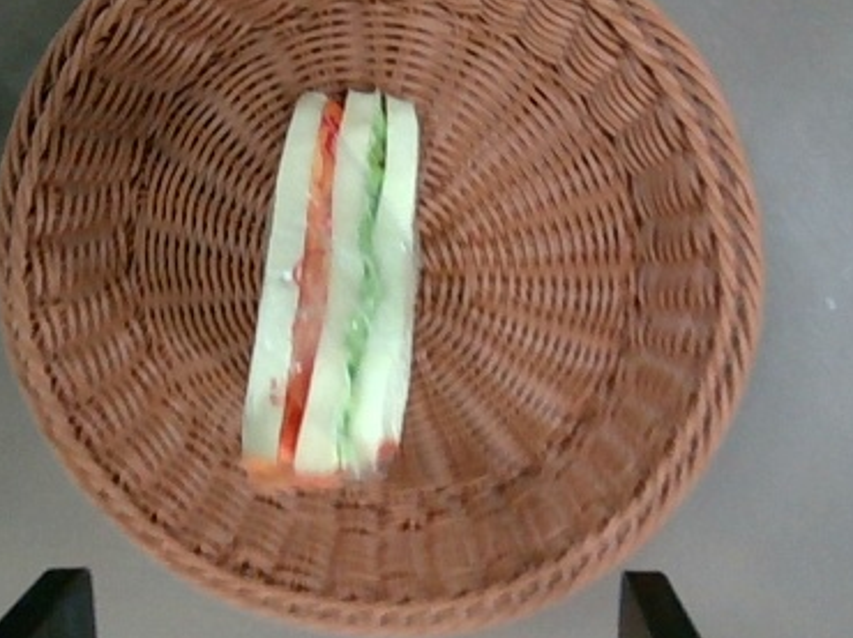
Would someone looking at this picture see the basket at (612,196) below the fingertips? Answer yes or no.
no
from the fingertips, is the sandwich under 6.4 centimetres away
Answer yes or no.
no
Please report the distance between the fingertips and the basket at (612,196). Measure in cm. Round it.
24 centimetres
